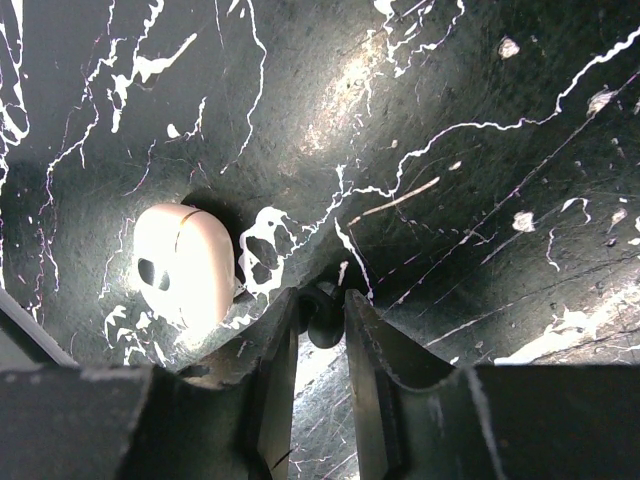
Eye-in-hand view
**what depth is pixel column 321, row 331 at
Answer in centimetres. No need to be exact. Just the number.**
14

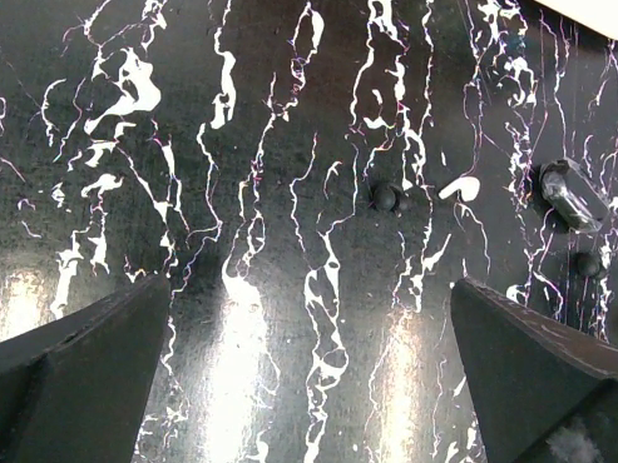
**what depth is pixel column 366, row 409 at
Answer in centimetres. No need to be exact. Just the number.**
33

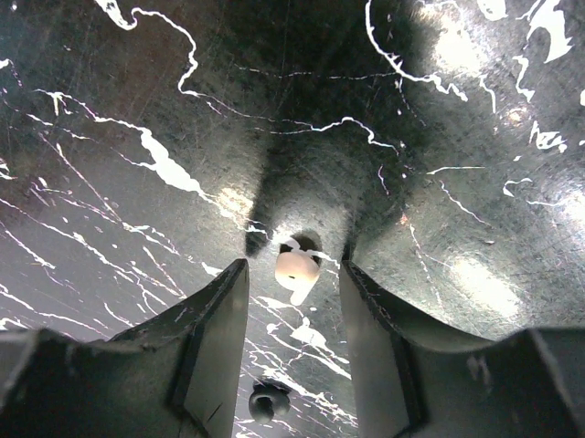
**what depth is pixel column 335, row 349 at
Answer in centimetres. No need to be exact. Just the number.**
19

